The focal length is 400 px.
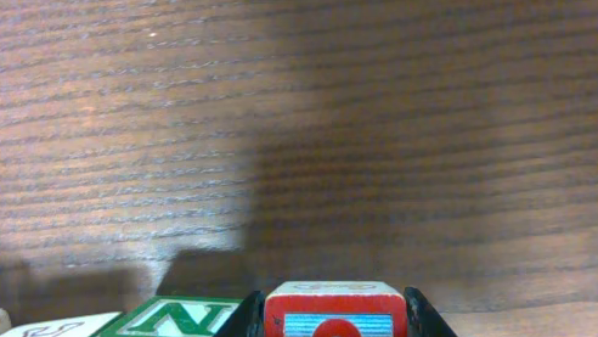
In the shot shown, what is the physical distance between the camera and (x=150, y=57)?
0.376 feet

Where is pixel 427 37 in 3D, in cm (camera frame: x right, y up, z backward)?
(3.6, 3.7, -10.9)

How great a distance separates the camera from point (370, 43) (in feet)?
0.361

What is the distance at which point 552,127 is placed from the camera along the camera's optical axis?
0.106 meters

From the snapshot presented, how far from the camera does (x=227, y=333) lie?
7.2cm

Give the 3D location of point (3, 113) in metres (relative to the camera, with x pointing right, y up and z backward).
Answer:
(-0.083, 0.015, -0.117)

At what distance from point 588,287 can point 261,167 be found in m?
0.099

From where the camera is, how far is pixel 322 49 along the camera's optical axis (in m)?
0.111

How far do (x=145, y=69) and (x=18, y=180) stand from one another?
4.8 centimetres

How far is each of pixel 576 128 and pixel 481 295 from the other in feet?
0.178

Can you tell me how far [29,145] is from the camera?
4.60 inches

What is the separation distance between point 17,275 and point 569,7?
0.571 ft

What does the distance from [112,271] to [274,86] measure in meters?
0.070

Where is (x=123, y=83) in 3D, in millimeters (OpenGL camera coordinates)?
(-49, 24, -115)

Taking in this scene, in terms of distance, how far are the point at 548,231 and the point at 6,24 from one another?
164mm

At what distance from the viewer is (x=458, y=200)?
10.8 centimetres

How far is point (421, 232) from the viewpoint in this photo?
109 mm

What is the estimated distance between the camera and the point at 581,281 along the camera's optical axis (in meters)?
0.105
